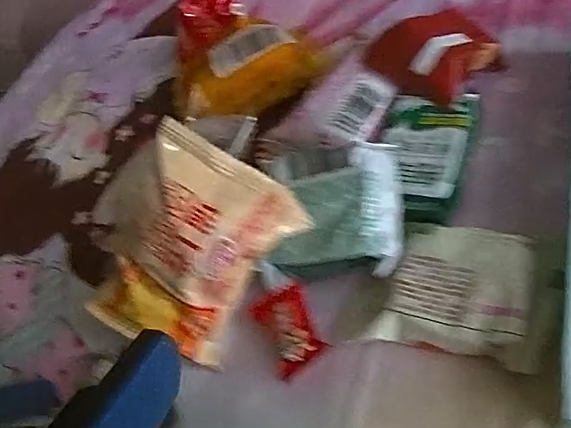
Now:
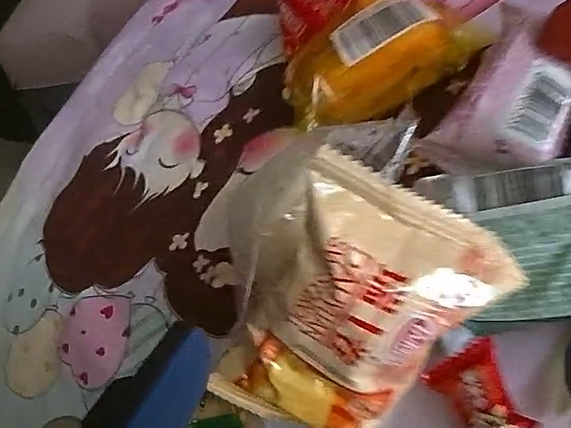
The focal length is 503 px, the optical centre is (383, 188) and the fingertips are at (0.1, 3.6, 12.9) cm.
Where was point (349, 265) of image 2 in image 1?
[179, 198]
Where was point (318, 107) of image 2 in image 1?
[194, 110]
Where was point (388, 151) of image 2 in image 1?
[232, 138]
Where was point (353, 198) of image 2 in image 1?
[187, 154]
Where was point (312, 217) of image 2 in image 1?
[157, 165]
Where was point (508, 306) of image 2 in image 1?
[306, 250]
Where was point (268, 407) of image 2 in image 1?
[130, 325]
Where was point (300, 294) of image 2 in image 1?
[149, 221]
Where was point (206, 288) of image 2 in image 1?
[99, 253]
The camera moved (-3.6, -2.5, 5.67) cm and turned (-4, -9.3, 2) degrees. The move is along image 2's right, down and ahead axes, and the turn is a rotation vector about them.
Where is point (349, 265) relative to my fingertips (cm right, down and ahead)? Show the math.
Match in image 1: (179, 198)
Lens distortion: large, but it has little effect on this depth
With the camera's turn undone = (179, 198) rotated by (4, 9.3, -2) degrees = (269, 169)
Parallax in y = 169 - 265 = -96 px
Pixels from centre = 169 - 188 = -19 px
Depth = (focal length * move down - pixels from centre * move ahead) / parallax = (503 * (-2.5) - (-19) * 5.67) / (-96) = (-1257.5 - (-107.73)) / (-96) = -1149.77 / (-96) = 12.0 cm
Right of the camera = (x - centre x) * depth / focal length = (349 - 383) * 12.0 / 503 = -0.8 cm
Down from the camera = (y - centre y) * depth / focal length = (265 - 188) * 12.0 / 503 = 1.8 cm
From the fingertips = (right, down, depth) - fingertips = (-0.8, 1.8, 12.0) - (0.1, 3.6, 12.9) = (-0.9, -1.8, -0.9) cm
Between the fingers? no
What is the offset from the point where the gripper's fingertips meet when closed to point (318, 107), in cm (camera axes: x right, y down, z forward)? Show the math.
Match in image 1: (194, 110)
Lens distortion: too large to triangulate
Depth by eye ~ 23.9 cm
Right of the camera = (x - centre x) * depth / focal length = (318 - 383) * 23.9 / 503 = -3.1 cm
Down from the camera = (y - centre y) * depth / focal length = (107 - 188) * 23.9 / 503 = -3.8 cm
From the fingertips = (right, down, depth) - fingertips = (-3.1, -3.8, 23.9) - (0.1, 3.6, 12.9) = (-3.2, -7.4, 11.0) cm
Between the fingers? no
